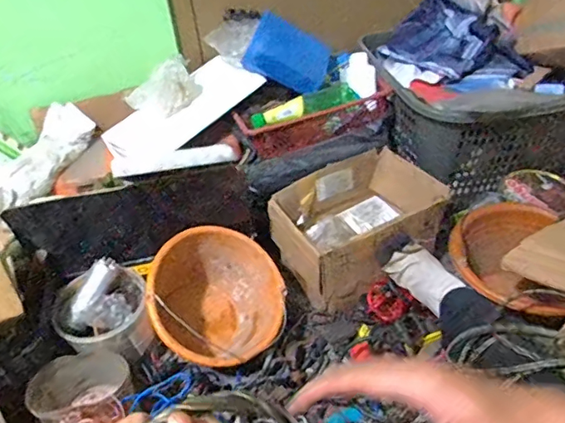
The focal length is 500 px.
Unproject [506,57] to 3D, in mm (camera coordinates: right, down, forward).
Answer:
(480, -330, 1096)

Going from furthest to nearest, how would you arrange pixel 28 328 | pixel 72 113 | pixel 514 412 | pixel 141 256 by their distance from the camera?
pixel 72 113 → pixel 141 256 → pixel 28 328 → pixel 514 412

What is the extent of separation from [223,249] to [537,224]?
23.66 inches

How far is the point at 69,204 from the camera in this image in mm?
920

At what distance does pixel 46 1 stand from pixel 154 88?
28.4 cm

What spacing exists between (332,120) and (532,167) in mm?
415

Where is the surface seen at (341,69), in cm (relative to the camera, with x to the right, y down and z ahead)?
(13.1, -31.8, 113.0)

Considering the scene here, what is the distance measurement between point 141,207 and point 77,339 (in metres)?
0.263

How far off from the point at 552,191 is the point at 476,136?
19.7 centimetres

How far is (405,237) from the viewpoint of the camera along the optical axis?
94.0 centimetres

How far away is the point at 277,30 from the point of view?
106.1 cm

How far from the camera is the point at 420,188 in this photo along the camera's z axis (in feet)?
3.530

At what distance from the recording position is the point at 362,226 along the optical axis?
3.638 feet

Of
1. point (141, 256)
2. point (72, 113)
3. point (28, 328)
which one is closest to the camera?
point (28, 328)

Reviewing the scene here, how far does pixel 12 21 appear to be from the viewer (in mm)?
1015

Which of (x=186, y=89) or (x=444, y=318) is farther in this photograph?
(x=186, y=89)

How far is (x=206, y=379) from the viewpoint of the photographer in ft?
2.888

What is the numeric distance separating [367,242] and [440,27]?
58.4 centimetres

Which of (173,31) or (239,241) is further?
(173,31)

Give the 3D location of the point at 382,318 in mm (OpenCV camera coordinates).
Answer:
(183, 195, 926)

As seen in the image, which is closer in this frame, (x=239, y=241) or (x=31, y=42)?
(x=239, y=241)

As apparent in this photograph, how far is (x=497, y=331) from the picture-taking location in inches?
27.82

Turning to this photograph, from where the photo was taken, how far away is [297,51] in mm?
1088
